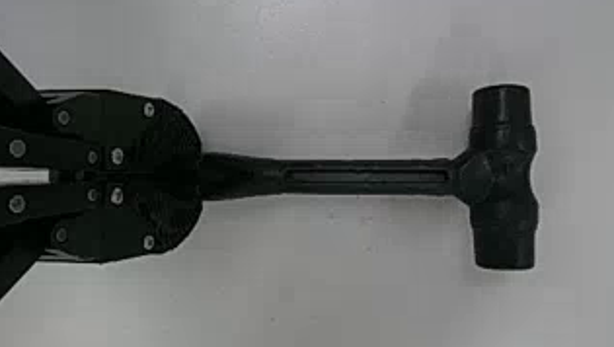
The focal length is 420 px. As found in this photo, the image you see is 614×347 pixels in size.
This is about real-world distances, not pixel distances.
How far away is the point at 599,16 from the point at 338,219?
14.6 cm

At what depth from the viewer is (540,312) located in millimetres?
199

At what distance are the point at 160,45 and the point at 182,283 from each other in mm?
116

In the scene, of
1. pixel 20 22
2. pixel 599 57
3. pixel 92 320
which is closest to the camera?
pixel 599 57

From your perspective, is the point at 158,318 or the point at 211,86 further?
the point at 158,318

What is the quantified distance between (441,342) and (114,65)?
0.207 m

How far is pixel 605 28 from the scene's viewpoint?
0.174m

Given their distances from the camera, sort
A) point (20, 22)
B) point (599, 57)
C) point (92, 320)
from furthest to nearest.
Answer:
point (92, 320) > point (20, 22) > point (599, 57)

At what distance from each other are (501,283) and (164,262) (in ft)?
0.546

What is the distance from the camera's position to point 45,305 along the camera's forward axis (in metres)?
0.228

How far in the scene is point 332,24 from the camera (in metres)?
0.188

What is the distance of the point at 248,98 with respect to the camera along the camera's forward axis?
7.78 inches

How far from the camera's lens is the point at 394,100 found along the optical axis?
19.0 cm

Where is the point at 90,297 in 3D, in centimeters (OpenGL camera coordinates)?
(-11.1, -6.4, -22.4)

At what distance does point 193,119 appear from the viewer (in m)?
0.202

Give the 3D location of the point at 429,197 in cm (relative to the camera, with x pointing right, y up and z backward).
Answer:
(5.8, -1.1, -19.6)

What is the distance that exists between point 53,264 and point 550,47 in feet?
0.855

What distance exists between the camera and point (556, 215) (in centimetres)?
19.0

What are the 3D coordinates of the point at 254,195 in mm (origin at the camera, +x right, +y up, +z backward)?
(-23, -10, -190)

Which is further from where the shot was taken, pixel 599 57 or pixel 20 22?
pixel 20 22

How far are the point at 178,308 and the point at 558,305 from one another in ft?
0.620

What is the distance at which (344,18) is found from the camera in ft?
0.613
